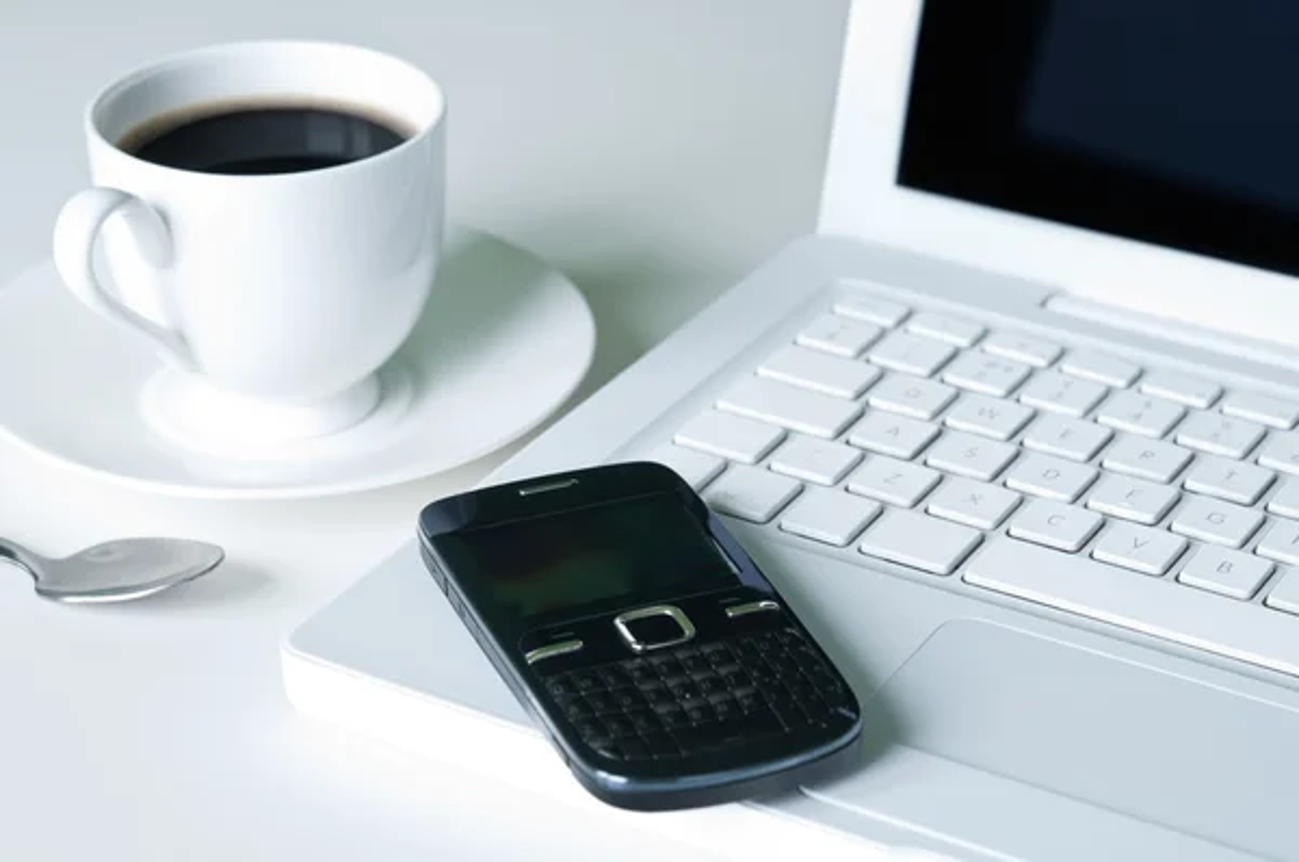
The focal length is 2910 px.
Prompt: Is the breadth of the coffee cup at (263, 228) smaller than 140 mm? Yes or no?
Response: Yes

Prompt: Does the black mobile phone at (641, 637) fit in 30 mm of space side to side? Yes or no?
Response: No

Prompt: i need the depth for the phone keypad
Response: About 531 mm

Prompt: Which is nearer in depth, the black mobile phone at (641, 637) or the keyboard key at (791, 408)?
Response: The black mobile phone

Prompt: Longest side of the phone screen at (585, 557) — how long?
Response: About 51 mm

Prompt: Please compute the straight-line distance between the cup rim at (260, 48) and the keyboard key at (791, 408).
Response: About 155 mm

